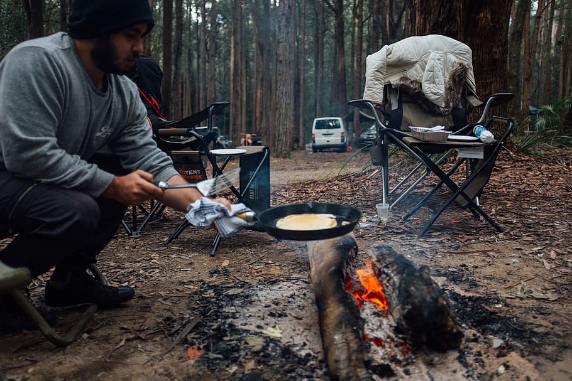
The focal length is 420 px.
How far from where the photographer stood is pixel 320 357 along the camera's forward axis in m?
1.84

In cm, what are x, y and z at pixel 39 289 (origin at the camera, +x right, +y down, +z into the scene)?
(-158, 63, 272)

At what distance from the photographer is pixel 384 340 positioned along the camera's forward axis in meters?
1.90

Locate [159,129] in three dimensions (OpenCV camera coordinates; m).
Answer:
(-1.21, -0.58, 4.07)

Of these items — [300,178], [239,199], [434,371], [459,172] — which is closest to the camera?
[434,371]

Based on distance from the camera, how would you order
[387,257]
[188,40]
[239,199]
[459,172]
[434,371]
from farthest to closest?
[188,40]
[459,172]
[239,199]
[387,257]
[434,371]

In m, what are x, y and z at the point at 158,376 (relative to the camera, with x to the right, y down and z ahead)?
(-0.52, 0.76, 1.74)

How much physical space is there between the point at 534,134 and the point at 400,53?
328cm

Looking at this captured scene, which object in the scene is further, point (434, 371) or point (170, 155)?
point (170, 155)

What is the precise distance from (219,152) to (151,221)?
1.65 metres

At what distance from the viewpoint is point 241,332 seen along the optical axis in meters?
2.06

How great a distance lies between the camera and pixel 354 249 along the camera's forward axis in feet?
8.43

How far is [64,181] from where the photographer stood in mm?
1837

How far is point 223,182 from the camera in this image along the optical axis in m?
1.86

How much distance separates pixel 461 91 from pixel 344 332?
394 cm

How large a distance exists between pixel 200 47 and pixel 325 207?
90.6 feet

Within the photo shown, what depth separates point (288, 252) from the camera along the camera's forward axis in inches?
133

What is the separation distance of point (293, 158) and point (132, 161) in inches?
505

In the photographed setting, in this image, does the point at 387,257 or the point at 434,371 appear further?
the point at 387,257

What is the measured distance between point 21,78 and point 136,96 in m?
0.69

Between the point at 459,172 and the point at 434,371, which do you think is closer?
the point at 434,371

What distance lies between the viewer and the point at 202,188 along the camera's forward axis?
1881mm

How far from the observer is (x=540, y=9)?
57.0 feet
